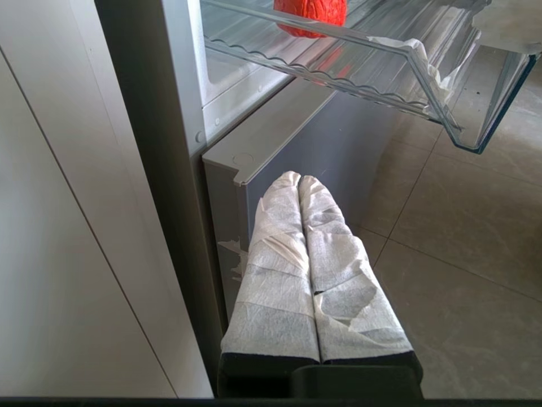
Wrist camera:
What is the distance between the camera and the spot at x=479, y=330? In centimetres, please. 104.6 centimetres
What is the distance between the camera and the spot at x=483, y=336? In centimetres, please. 103.5 centimetres
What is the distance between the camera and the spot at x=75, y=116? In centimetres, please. 24.2 centimetres
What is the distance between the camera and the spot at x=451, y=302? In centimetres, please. 111.1 centimetres
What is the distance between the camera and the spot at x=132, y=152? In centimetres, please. 29.8 centimetres
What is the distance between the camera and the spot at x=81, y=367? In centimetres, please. 34.1 centimetres
